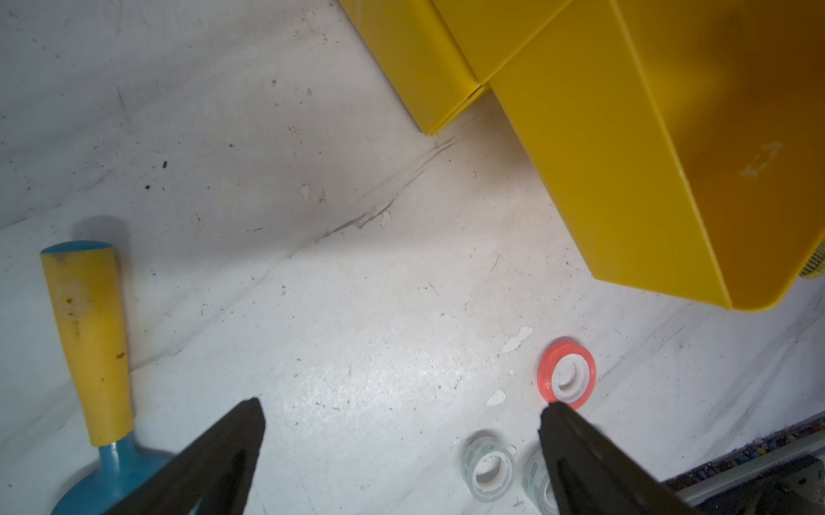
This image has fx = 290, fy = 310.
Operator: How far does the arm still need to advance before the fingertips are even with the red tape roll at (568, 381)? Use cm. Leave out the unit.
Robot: 11.8
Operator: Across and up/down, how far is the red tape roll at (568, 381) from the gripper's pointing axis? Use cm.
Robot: 14.3 to the right; 12.2 down
